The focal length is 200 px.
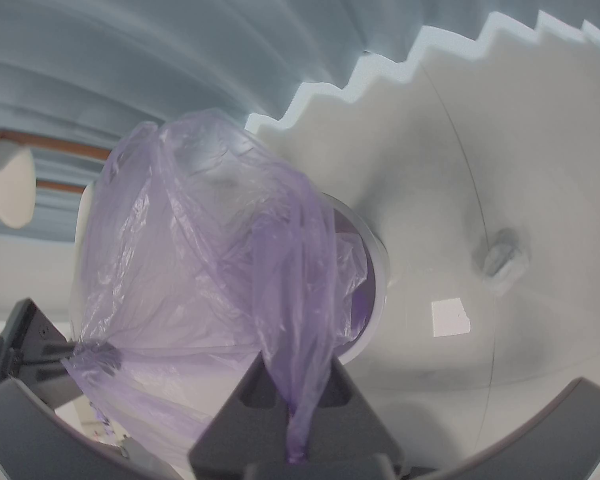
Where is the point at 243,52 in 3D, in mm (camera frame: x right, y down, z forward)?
(-127, -413, 338)

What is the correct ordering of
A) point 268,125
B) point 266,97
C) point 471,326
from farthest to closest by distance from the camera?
point 268,125 > point 266,97 > point 471,326

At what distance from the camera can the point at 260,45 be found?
0.34m

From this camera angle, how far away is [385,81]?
38.7cm

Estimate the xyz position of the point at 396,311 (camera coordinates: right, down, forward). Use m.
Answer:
(0.194, 0.146, 0.383)

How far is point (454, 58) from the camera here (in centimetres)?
28.6

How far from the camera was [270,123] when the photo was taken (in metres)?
0.59

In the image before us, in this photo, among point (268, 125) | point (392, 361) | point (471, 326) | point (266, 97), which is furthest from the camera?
point (268, 125)

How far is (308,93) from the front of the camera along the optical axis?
0.51 meters

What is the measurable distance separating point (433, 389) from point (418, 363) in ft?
0.23

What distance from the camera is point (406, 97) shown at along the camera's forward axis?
0.36 metres

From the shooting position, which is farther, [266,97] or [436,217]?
[266,97]

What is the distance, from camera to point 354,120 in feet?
1.43

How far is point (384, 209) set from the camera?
1.335 ft

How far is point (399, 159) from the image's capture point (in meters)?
0.38

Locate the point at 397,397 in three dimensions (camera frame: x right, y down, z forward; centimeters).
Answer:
(21.0, 34.5, 35.9)

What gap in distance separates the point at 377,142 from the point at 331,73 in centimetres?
19.9

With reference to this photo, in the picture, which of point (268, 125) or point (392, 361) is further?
point (268, 125)

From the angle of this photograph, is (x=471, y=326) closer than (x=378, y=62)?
Yes

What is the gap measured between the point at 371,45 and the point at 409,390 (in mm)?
790

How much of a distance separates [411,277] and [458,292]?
95 millimetres

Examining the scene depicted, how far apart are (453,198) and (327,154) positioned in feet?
0.99

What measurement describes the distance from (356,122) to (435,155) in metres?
0.20
